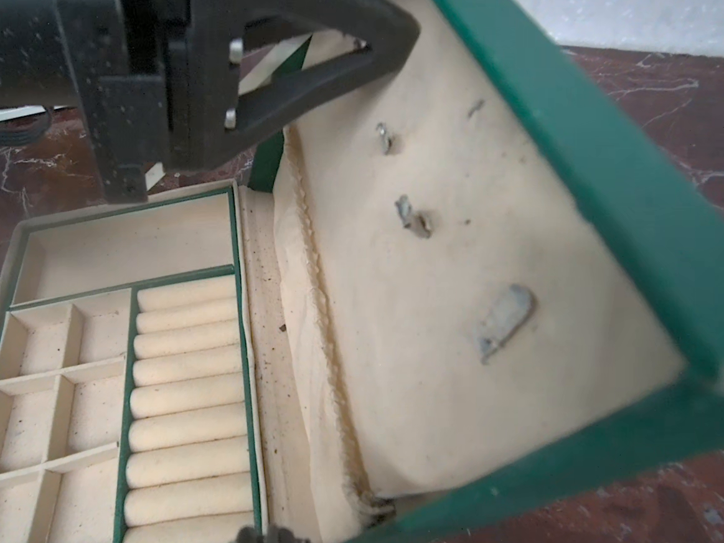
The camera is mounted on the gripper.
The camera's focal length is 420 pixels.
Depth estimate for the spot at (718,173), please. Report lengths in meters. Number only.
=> 0.387
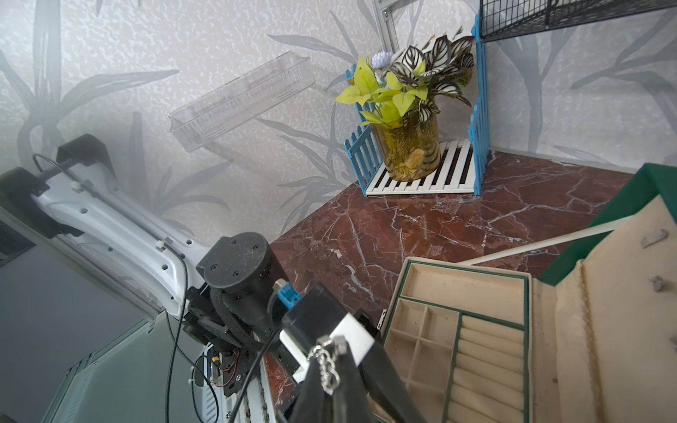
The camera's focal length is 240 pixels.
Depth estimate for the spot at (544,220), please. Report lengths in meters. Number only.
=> 0.418
